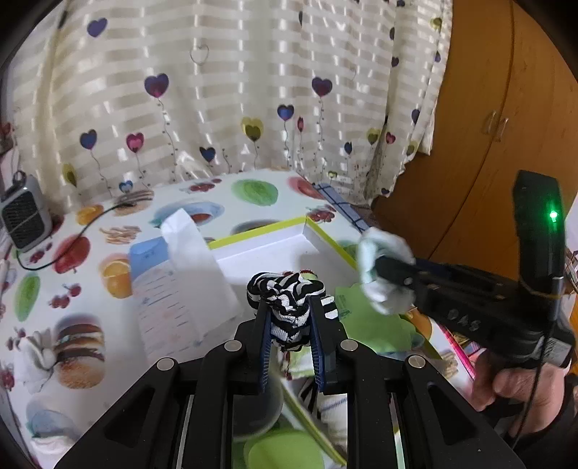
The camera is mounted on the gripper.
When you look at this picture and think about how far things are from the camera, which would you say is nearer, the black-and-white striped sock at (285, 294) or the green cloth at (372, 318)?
black-and-white striped sock
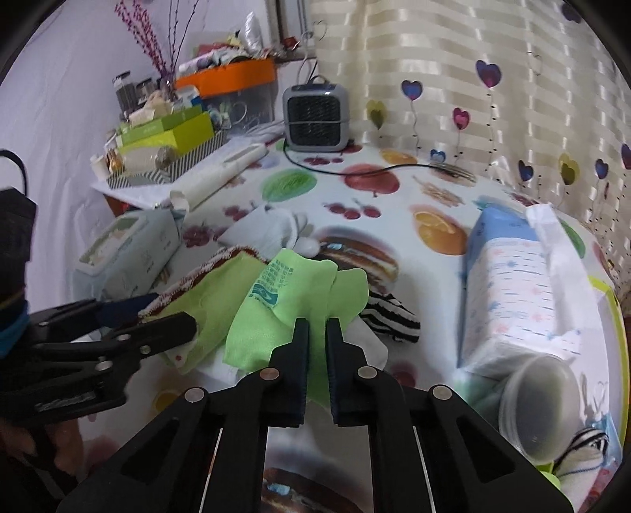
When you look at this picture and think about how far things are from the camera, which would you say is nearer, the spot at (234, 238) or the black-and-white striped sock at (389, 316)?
black-and-white striped sock at (389, 316)
